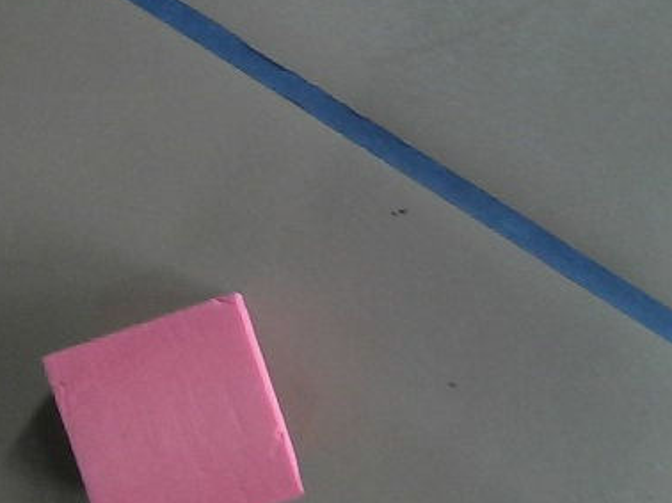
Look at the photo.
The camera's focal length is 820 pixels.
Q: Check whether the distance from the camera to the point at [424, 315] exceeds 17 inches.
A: No
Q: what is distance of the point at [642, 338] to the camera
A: Around 31 centimetres
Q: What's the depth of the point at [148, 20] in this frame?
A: Around 30 centimetres
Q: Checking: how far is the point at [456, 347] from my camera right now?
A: Around 30 centimetres
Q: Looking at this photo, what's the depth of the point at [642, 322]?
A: Around 31 centimetres
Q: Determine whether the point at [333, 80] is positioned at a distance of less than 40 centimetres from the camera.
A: Yes
